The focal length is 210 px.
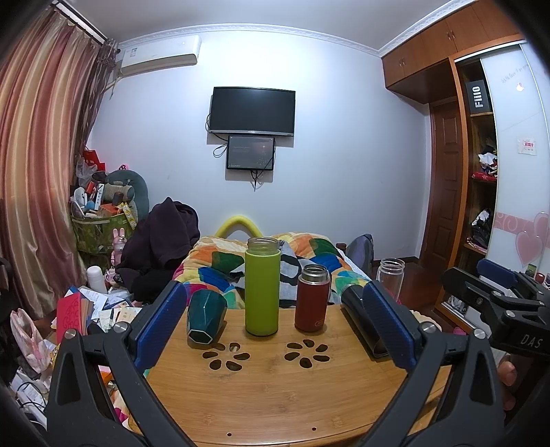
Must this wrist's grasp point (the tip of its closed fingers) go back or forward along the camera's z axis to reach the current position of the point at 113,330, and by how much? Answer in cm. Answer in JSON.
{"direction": "back", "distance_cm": 7.1}

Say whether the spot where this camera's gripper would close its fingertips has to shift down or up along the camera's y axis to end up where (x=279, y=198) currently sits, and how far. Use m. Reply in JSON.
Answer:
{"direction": "up", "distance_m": 0.256}

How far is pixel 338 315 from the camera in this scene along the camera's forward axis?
43.2 cm

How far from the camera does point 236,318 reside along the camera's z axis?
1.348 ft

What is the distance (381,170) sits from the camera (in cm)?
200.3

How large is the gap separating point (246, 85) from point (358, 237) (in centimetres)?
180.2

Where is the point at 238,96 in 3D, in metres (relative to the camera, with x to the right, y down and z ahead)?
(-0.326, -1.108, 1.604)

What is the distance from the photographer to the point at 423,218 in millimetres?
2184

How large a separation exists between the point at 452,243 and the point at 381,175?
1.133 m

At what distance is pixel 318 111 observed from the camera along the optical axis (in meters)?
1.789

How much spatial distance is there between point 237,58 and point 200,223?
1.644 metres

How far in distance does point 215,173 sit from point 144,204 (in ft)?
2.304

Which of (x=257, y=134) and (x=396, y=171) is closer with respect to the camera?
(x=257, y=134)

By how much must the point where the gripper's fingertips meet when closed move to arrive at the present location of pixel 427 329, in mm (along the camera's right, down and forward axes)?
(63, 10, -68)

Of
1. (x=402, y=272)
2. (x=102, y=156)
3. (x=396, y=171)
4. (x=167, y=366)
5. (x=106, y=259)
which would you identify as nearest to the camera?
(x=167, y=366)

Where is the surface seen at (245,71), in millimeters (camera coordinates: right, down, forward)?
(-279, -1428, 1612)

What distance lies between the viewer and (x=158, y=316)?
0.258 feet

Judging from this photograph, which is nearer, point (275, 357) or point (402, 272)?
point (275, 357)

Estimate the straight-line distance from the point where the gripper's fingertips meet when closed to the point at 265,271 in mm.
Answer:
220

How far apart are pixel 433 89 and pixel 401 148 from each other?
2.815 feet

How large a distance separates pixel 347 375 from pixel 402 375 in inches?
3.71

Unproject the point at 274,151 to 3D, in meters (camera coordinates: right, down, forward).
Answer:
(-0.012, -0.615, 1.759)

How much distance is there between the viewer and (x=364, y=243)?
73.00 inches

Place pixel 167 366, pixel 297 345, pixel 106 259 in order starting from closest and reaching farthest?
pixel 167 366, pixel 297 345, pixel 106 259

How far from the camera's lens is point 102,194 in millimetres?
1369

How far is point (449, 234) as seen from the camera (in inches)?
69.01

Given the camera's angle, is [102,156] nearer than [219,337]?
No
